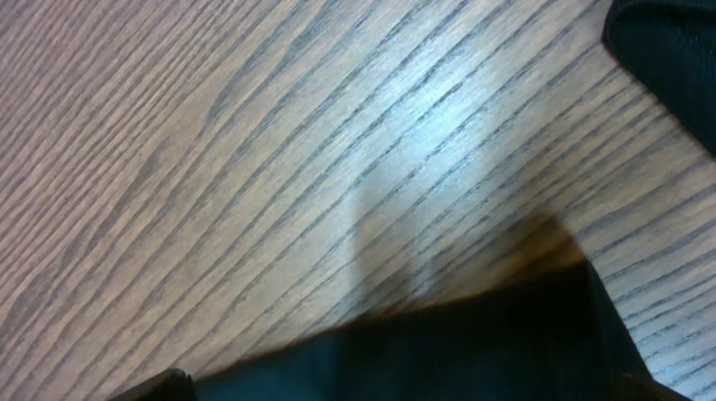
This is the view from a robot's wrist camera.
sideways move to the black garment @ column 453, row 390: 21 millimetres right
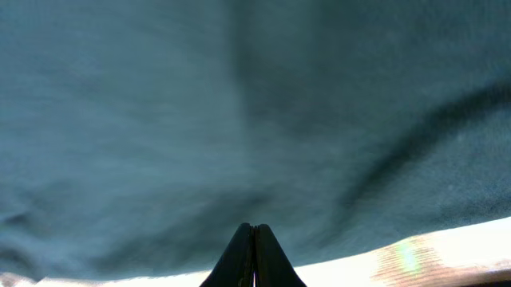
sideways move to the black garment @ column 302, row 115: 23 millimetres right
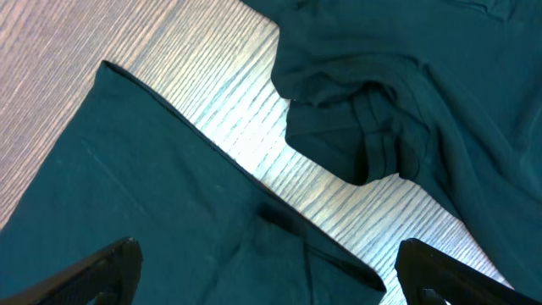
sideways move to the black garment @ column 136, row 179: 128 millimetres left
